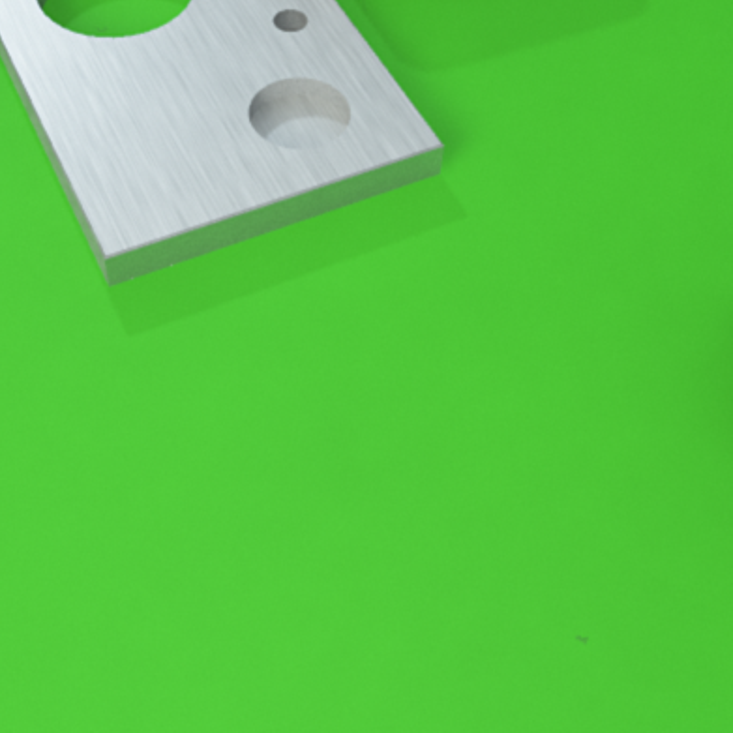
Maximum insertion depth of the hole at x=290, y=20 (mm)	6 millimetres
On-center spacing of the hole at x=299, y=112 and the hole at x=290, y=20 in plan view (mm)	30 millimetres
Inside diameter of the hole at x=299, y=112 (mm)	22 millimetres
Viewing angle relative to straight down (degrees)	35 degrees
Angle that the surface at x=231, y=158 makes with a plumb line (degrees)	90 degrees
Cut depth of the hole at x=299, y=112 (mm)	5 millimetres
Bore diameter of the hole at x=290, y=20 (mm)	8 millimetres
